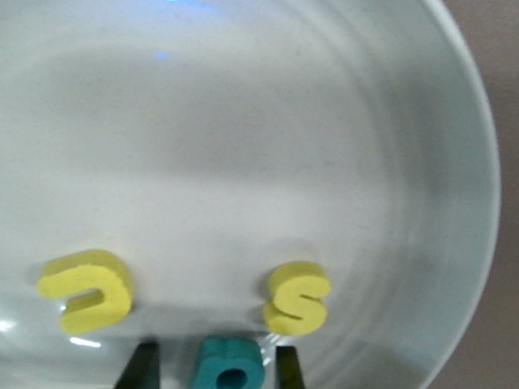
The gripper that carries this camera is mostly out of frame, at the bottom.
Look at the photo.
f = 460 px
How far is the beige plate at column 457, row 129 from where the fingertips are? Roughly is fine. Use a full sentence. Measured at the fingertips, my distance to the beige plate at column 457, row 129 is 111 millimetres.
